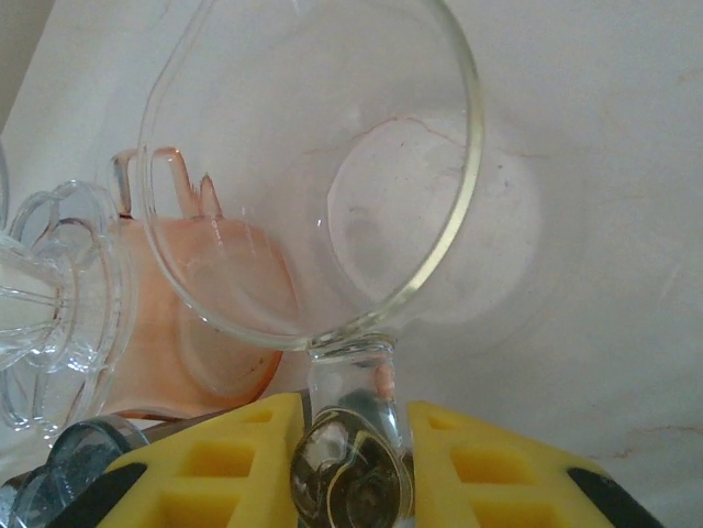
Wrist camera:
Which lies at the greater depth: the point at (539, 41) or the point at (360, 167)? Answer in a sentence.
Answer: The point at (360, 167) is farther.
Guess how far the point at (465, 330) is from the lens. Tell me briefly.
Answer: Roughly 17.2 cm.
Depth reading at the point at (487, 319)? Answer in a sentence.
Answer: The point at (487, 319) sits about 16.8 cm away.
